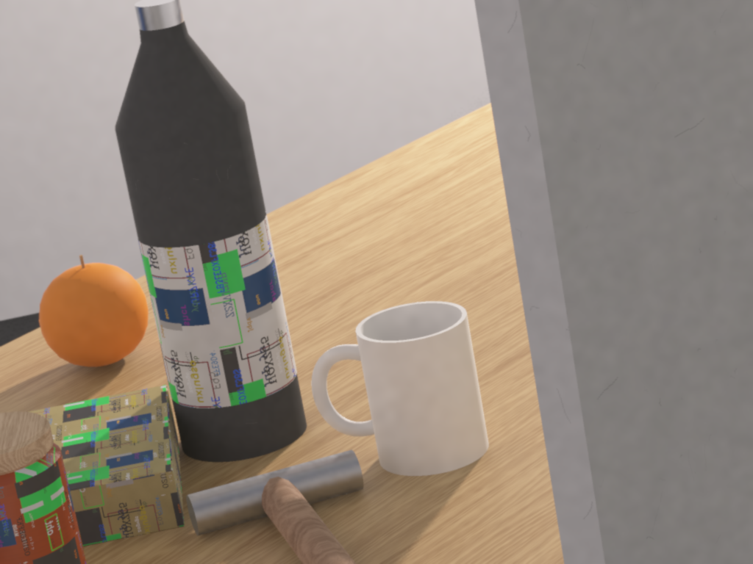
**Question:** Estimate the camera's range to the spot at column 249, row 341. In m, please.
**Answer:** 1.64

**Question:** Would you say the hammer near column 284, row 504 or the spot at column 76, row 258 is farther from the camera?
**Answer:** spot at column 76, row 258

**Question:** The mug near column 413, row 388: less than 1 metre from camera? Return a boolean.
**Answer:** False

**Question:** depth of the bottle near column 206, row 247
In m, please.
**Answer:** 1.61

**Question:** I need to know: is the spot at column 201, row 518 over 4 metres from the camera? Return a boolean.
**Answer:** False

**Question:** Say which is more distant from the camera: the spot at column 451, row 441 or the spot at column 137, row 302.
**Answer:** spot at column 137, row 302

